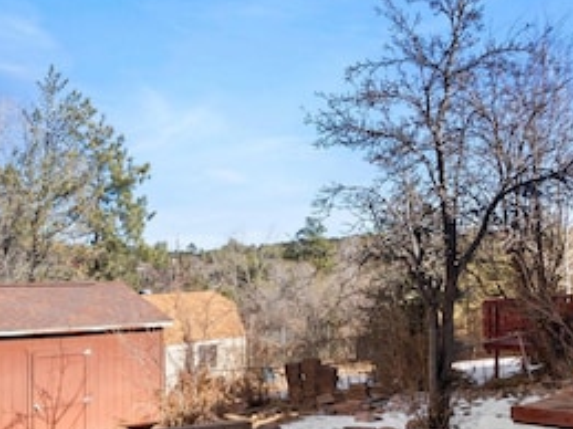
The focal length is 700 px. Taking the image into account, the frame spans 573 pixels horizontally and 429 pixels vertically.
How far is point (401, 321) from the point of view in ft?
38.1

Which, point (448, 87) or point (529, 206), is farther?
point (529, 206)

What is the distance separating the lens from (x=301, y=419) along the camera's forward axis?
29.8 ft

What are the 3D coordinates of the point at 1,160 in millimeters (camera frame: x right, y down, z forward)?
(-8718, -1667, 20364)

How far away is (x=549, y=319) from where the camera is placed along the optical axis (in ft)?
34.3

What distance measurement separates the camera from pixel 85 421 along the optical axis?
12.8 meters

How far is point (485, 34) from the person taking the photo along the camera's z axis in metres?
8.22

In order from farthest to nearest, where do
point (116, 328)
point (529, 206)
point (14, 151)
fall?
point (14, 151) > point (116, 328) > point (529, 206)

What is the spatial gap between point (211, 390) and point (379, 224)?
4.29 metres

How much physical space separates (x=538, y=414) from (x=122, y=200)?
20087 mm

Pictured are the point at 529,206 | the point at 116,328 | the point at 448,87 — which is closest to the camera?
the point at 448,87

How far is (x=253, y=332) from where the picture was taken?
1235cm

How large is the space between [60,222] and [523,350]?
49.9ft

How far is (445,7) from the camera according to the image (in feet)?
26.4

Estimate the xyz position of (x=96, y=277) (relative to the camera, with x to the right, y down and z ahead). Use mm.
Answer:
(-6456, 2132, 22733)

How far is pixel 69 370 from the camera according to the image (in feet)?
41.6

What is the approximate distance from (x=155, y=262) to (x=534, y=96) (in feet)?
52.8

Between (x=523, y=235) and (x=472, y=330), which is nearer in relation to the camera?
(x=523, y=235)

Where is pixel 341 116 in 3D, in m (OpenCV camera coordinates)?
(0.55, -1.05, 7.93)

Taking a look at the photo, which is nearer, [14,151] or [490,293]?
[490,293]

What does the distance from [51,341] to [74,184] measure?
396 inches

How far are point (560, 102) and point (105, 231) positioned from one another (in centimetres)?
1523

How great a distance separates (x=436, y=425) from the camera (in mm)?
7163
